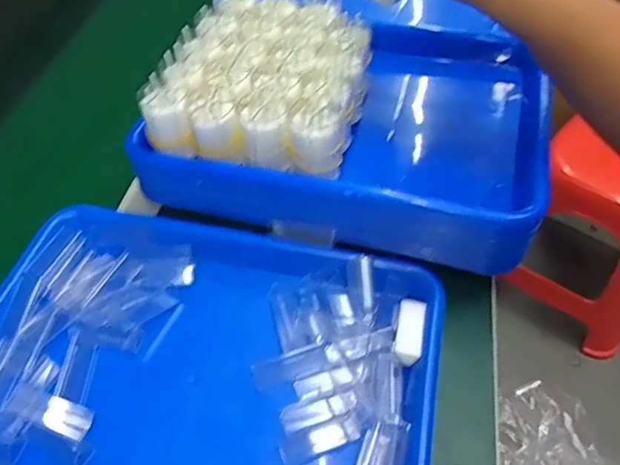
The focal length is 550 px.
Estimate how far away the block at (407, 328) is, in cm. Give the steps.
Edges: (412, 299), (406, 366)
Real size: about 5.0 cm
Size in pixels = sqrt((412 - 406)^2 + (366 - 299)^2) = 67 px
Depth = focal length * real size / size in pixels = 550 * 5.0 / 67 = 41.0 cm
